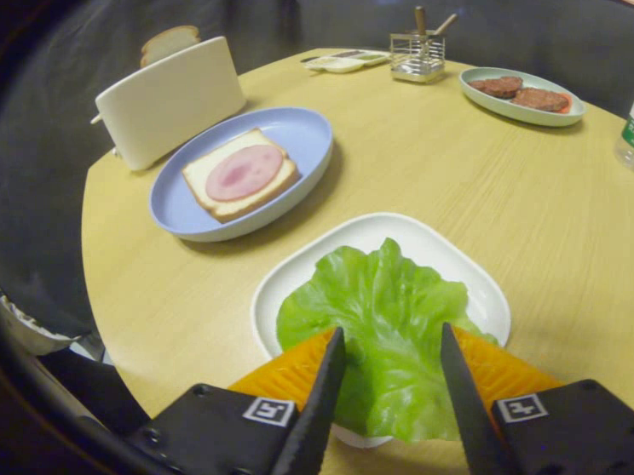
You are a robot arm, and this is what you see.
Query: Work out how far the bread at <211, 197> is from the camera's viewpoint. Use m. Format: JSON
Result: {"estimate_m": 0.239}
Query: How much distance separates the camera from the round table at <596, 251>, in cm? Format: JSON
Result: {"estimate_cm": 14.1}
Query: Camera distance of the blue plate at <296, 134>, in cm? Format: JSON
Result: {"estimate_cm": 31.5}
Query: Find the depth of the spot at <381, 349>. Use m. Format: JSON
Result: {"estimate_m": 0.137}
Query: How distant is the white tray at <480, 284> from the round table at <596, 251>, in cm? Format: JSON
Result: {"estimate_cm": 11.9}
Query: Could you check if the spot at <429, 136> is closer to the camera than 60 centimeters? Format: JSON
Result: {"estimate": true}
